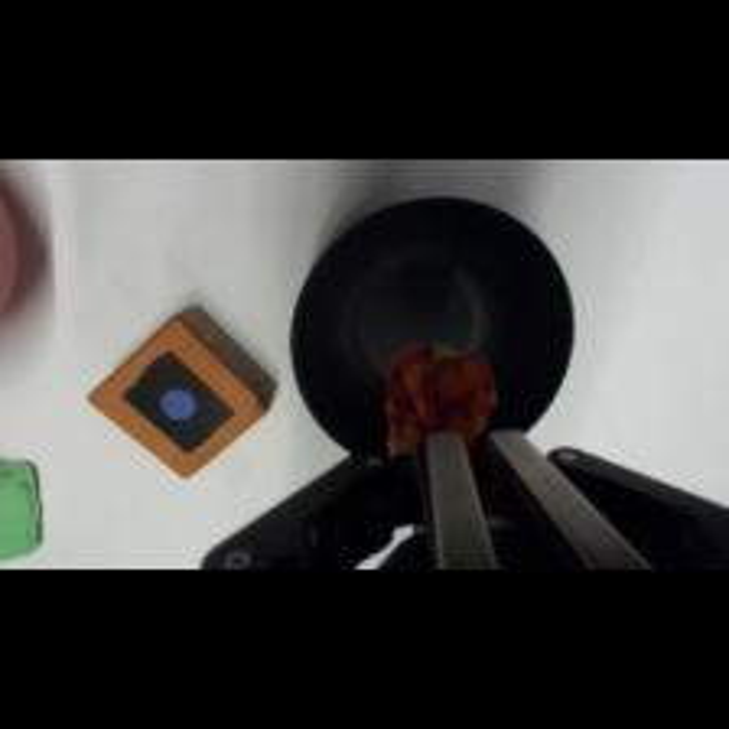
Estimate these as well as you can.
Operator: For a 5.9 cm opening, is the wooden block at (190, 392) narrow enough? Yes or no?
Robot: No
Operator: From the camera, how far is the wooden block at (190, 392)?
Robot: 26.5 cm
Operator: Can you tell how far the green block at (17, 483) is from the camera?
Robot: 30.4 cm
